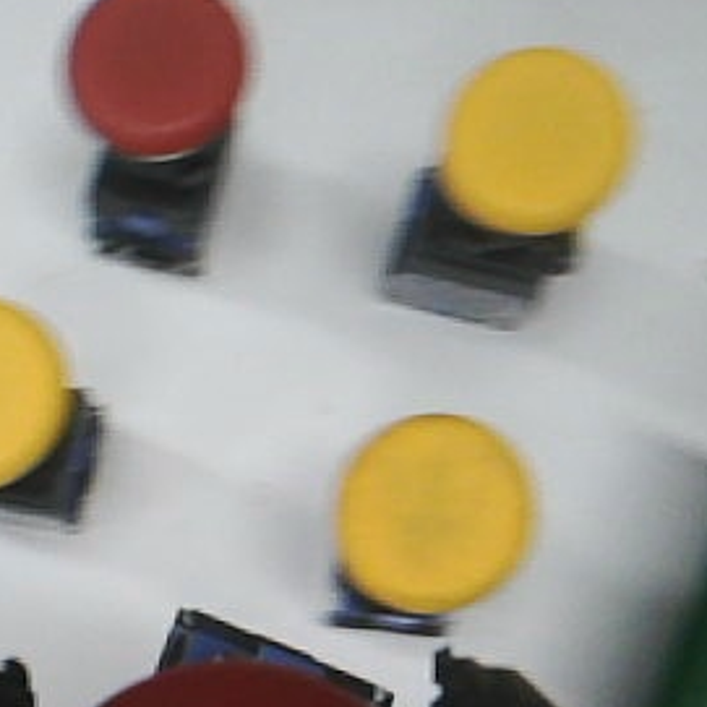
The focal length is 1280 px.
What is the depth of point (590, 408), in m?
0.318
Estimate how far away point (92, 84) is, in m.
0.254
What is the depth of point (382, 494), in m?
0.239
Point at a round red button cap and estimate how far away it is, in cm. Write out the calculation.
Pixel: (157, 56)
Edge pixels: (69, 65), (243, 65)
Apparent size = 243 - 69 = 174 px
True size ≈ 3.5 cm
Distance = focal length × true size / apparent size = 1280 × 3.5 / 174 = 25.7 cm
